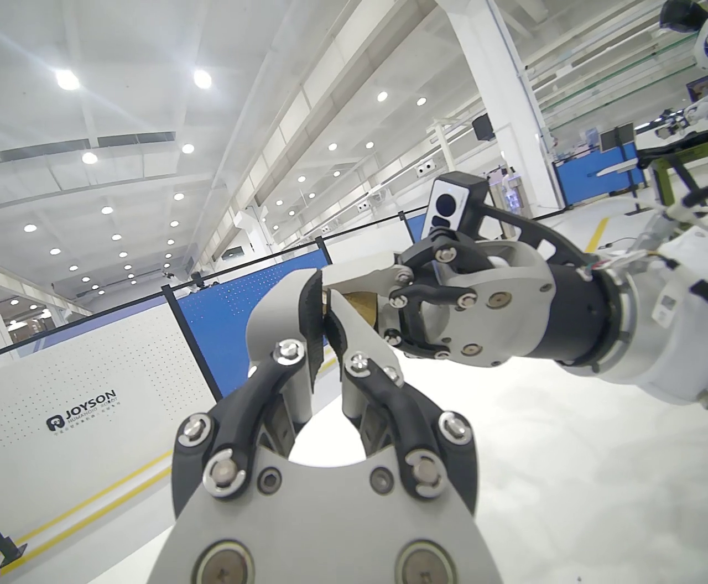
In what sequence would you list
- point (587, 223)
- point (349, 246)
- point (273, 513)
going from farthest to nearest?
point (587, 223), point (349, 246), point (273, 513)

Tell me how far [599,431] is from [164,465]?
224.9 centimetres

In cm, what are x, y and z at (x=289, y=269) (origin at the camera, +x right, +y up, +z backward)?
(-43.5, 24.7, -250.9)

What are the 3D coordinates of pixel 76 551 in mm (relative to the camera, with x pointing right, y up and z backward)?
(-1319, -1306, -1129)

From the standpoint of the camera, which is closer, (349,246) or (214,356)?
(214,356)

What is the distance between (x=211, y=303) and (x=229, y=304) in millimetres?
135

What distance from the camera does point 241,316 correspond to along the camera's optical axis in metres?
2.184

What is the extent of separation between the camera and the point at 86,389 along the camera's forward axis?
156.4 centimetres

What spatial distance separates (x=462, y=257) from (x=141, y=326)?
2157 mm

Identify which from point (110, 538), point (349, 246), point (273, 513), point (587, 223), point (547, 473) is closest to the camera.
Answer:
point (273, 513)

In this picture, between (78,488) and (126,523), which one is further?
(78,488)

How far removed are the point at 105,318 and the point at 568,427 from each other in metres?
2.250

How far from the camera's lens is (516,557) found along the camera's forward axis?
198 millimetres

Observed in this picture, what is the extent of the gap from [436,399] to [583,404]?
0.195 m

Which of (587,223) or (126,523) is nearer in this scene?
(126,523)

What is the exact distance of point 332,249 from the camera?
2876mm

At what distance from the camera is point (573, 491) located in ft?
0.741

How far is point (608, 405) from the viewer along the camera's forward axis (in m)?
0.296

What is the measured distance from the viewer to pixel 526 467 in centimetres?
27.1

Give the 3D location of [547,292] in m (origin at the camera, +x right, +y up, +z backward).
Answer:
(0.136, 0.002, -0.164)

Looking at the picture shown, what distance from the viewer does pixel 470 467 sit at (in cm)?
6.6

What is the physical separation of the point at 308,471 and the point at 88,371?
2.214m

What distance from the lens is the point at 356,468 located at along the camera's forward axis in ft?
0.218
